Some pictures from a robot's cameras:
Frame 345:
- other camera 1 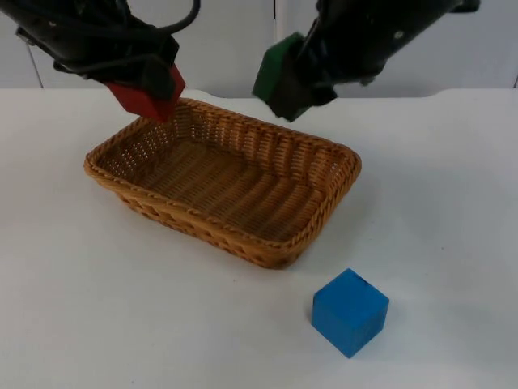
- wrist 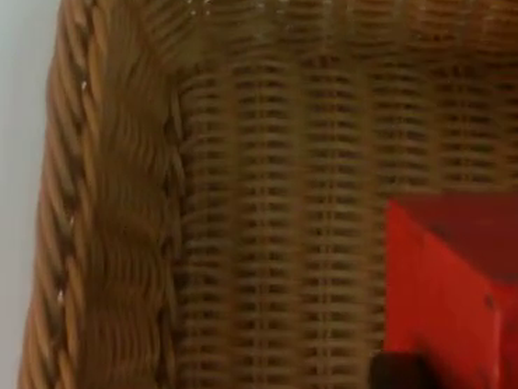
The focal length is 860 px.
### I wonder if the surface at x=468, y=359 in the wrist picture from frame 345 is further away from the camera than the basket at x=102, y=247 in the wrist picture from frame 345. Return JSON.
{"result": false}

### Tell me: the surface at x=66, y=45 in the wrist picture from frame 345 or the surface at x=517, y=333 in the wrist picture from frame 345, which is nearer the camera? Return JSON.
{"result": "surface at x=517, y=333 in the wrist picture from frame 345"}

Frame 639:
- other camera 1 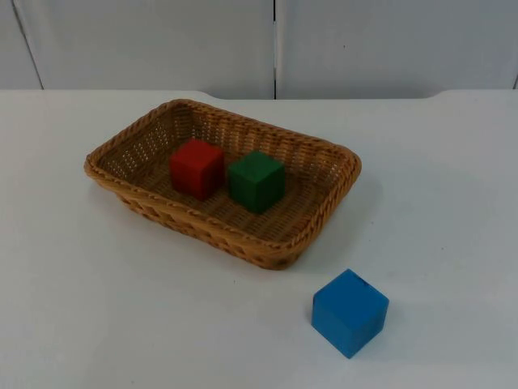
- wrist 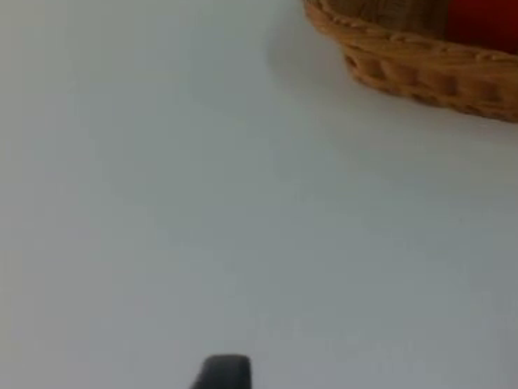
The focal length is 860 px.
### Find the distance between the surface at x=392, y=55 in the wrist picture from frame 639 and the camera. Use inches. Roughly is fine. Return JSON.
{"result_in": 19}

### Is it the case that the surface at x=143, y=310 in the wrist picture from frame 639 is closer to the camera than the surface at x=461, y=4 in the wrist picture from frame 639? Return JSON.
{"result": true}

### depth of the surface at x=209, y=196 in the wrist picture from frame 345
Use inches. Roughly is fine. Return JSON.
{"result_in": 11}

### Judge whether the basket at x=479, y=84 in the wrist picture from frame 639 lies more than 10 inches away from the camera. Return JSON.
{"result": true}

